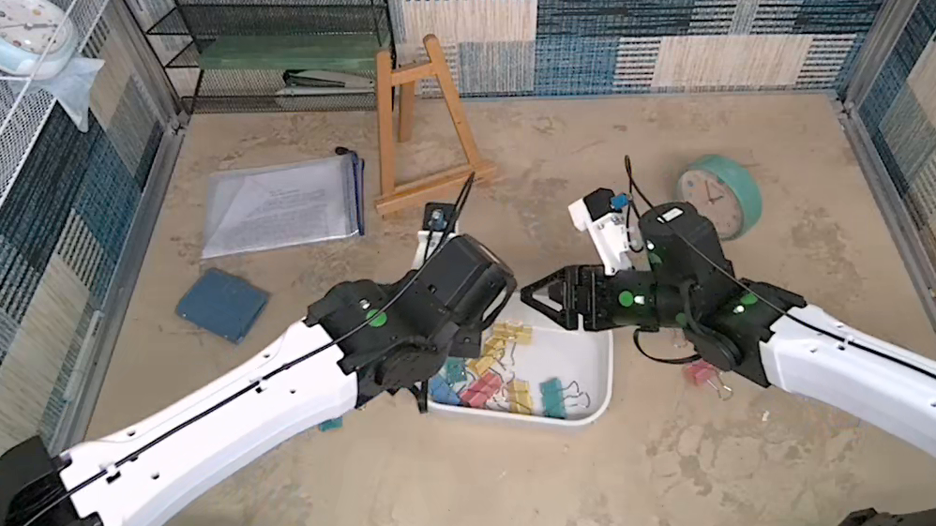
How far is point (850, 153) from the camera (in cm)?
115.9
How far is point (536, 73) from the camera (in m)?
1.225
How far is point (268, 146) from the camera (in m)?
1.176
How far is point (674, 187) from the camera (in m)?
1.048
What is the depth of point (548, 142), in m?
1.169
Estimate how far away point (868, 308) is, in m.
0.982
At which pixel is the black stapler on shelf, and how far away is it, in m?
(295, 76), 1.121 m
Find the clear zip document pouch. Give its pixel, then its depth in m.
(252, 210), 1.081 m
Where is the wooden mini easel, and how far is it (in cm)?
(427, 147), 116.9 cm
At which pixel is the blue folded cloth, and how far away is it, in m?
(215, 294), 0.981 m
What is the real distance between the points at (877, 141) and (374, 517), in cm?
98.8
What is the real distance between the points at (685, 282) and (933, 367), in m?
0.200
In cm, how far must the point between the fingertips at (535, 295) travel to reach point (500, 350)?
16.4
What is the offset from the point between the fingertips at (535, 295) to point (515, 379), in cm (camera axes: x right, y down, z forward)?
-1.8, 12.6, 10.6
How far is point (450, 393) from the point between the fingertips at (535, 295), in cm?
18.7
